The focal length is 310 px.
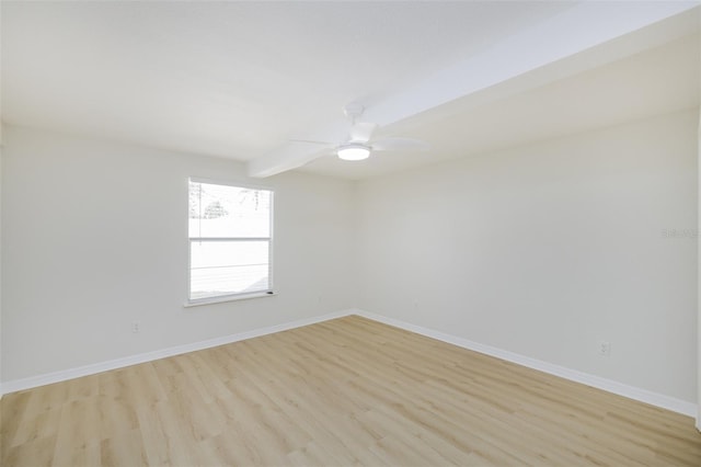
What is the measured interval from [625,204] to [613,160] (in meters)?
0.45

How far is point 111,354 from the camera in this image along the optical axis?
11.6ft

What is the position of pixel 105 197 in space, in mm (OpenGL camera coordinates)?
(-2794, 406, -3521)

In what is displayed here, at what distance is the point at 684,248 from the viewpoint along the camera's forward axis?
8.85 ft

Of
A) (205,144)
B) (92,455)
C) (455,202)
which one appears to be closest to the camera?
(92,455)

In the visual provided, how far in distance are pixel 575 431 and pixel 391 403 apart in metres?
1.43

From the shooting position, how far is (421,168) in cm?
488

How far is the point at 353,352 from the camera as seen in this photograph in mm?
4027

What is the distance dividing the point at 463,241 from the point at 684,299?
7.00ft

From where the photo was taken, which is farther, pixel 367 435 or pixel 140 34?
pixel 367 435

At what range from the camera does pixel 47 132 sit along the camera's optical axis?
3.23 metres

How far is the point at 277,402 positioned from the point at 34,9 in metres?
3.08

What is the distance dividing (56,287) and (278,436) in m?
2.87

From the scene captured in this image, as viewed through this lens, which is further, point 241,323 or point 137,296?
point 241,323

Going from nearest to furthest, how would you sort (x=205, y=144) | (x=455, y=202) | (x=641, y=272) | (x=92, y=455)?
(x=92, y=455) < (x=641, y=272) < (x=205, y=144) < (x=455, y=202)

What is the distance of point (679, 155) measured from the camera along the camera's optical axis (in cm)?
273

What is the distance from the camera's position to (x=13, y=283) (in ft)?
9.94

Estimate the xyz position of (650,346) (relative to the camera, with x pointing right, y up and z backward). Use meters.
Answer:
(2.75, -1.04, -2.84)

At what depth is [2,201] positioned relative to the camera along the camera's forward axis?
118 inches

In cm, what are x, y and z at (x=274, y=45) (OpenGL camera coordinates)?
(-44, 110, -180)

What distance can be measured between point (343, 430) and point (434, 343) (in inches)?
91.2

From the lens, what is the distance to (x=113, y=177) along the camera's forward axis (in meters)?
3.58

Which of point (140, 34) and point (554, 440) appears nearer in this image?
point (140, 34)
